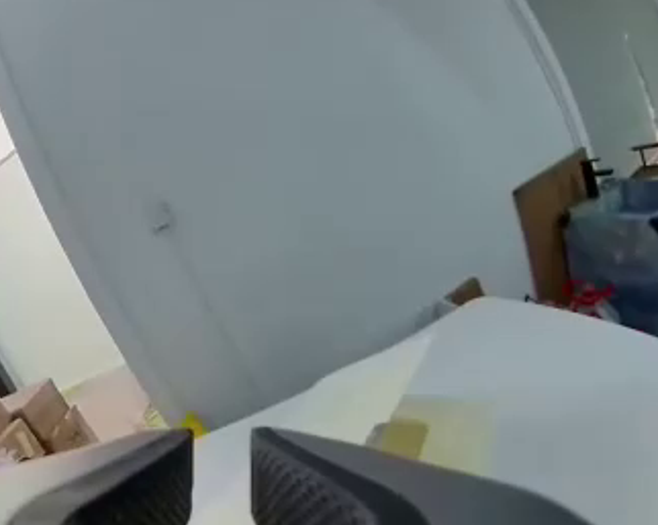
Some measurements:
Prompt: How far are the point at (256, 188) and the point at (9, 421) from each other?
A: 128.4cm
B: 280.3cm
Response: A

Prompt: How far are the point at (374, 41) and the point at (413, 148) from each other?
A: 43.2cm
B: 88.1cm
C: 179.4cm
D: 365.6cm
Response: A

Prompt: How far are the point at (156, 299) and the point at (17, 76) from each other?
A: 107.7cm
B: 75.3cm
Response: A

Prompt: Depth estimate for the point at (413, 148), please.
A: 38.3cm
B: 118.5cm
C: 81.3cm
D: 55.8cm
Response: B

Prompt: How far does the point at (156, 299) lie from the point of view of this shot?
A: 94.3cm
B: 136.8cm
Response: A

